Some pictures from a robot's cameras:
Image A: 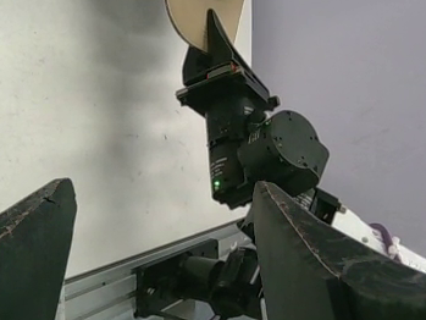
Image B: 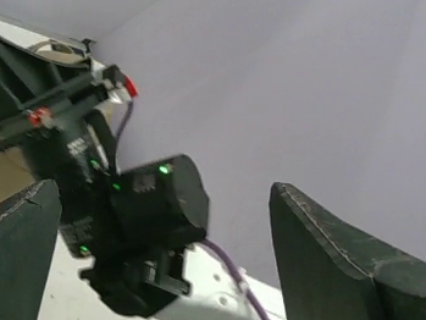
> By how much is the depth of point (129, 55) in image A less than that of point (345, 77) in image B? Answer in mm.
295mm.
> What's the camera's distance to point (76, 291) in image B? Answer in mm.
Approximately 825mm.
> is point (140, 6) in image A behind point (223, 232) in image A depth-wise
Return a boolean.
False
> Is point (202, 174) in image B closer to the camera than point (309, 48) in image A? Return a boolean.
False
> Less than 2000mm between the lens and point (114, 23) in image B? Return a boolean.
True
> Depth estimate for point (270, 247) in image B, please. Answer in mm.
Approximately 949mm.
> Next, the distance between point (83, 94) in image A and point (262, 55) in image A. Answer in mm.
Approximately 485mm.
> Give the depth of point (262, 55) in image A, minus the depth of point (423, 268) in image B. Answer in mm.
849mm.
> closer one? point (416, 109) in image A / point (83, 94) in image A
Point (83, 94) in image A.
